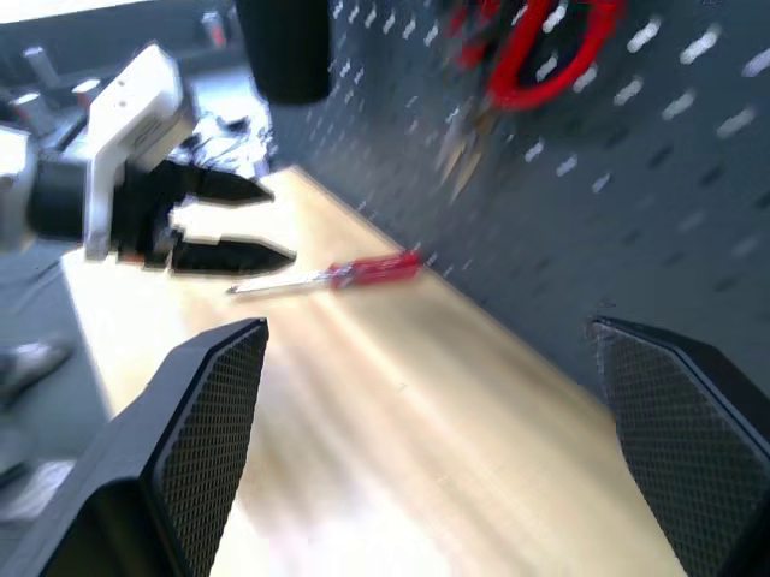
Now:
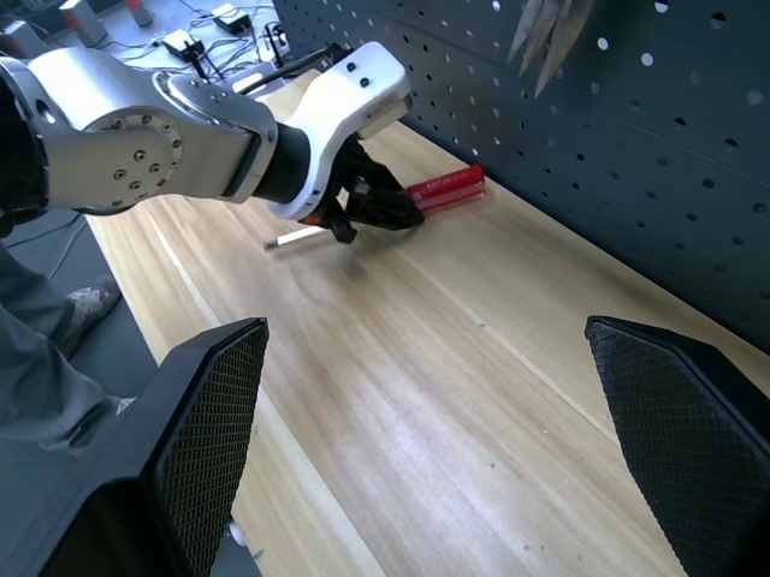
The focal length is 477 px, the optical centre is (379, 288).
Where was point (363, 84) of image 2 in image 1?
moved
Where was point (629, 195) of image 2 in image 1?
[527, 286]
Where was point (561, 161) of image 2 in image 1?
[478, 256]
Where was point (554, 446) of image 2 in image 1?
[450, 490]
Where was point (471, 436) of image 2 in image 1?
[380, 477]
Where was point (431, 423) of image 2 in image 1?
[347, 464]
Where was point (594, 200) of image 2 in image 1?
[503, 289]
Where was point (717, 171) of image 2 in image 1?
[581, 269]
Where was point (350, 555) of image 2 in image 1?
out of view
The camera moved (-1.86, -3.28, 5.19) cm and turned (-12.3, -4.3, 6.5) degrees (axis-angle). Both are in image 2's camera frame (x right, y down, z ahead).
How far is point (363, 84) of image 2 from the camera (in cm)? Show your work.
In image 1: it moved, so can't triangulate
Depth ~ 28.3 cm
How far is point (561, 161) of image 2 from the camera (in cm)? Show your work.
In image 1: (478, 256)
Lens distortion: small
With the camera's turn undone = (478, 256) rotated by (12.3, 4.3, -6.5) degrees = (510, 134)
Disparity in x = 510 - 561 = -51 px
Pixels from centre = 510 - 379 = 131 px
Depth = (focal length * move right - pixels from centre * move ahead) / disparity = (477 * (-1.86) - 131 * 5.19) / (-51) = (-887.22 - 679.89) / (-51) = -1567.11 / (-51) = 30.7 cm
